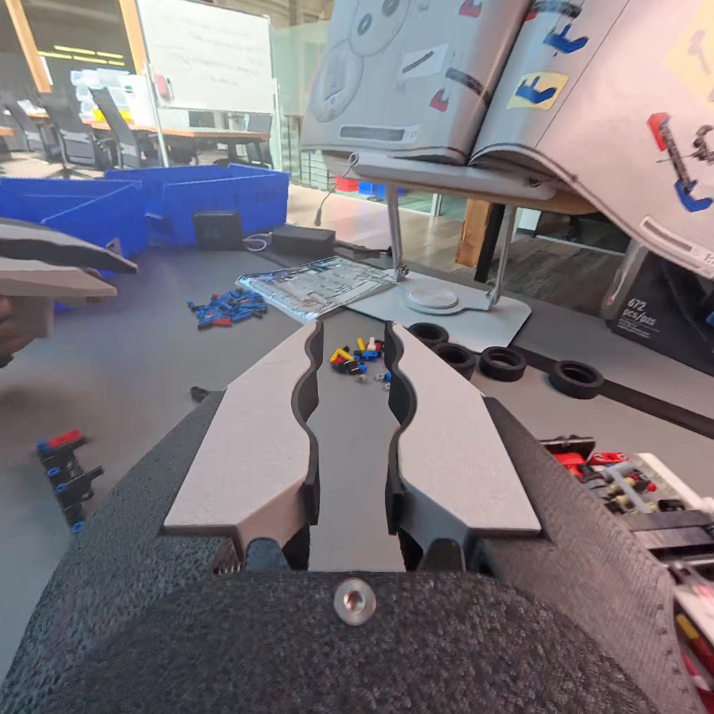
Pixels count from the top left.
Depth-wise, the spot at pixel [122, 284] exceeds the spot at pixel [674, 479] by 29.6 centimeters.
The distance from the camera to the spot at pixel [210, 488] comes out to 7.0 centimeters.
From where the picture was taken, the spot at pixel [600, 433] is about 28.0 centimeters away.
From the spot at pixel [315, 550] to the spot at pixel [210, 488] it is 15.2 centimeters.
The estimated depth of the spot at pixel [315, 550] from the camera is 19.6 centimeters.
